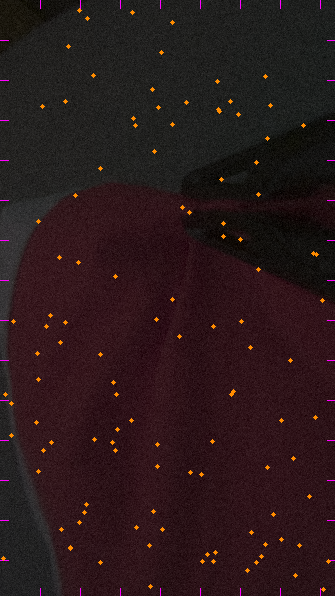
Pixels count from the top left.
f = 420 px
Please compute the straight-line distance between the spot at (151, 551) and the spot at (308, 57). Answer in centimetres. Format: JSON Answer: {"value_cm": 20.5}
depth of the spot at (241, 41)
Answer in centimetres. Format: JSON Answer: {"value_cm": 18.9}
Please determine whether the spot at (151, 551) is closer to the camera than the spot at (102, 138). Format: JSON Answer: {"value": true}
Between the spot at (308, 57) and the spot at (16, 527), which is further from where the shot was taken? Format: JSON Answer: {"value": "spot at (16, 527)"}
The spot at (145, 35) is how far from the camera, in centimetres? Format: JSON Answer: {"value_cm": 22.5}
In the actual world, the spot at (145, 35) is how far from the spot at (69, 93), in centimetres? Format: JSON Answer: {"value_cm": 6.2}
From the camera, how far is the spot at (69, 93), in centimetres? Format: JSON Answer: {"value_cm": 25.1}
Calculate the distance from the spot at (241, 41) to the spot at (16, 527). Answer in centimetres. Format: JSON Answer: {"value_cm": 26.5}
